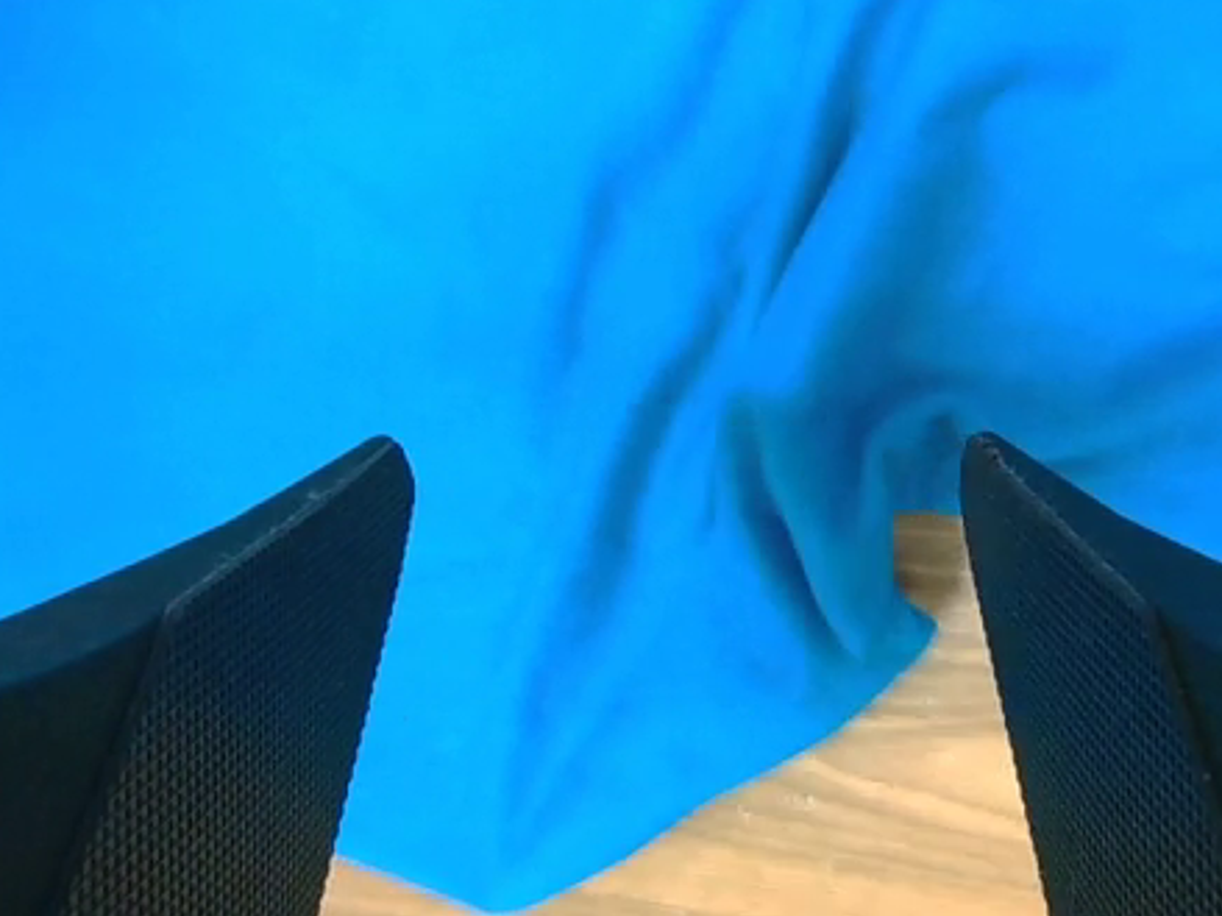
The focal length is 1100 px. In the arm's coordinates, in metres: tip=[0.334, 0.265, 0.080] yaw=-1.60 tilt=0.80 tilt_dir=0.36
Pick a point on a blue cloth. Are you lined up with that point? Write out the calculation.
Blue cloth: at (663, 84)
Going straight down, the gripper lands at: (823, 370)
Error right in the image ~ -0.033 m
Error up in the image ~ 0.056 m
Image right, in the arm's axes = (cos(yaw), sin(yaw)) = (cos(-1.60), sin(-1.60)) = (-0.029, -1.000)
Image up, in the arm's axes = (-sin(yaw), cos(yaw)) = (1.000, -0.029)
Move = error right * image right + error up * image up = -0.033 * (-0.029, -1.000) + 0.056 * (1.000, -0.029) = (0.057, 0.031) m
Goal = tip + move = (0.334, 0.265) + (0.057, 0.031) = (0.391, 0.296) m
Length of the move = sqrt(0.057**2 + 0.031**2) = 0.065 m
Lined up (within 0.02 m)? 0.065 >= 0.02, so no
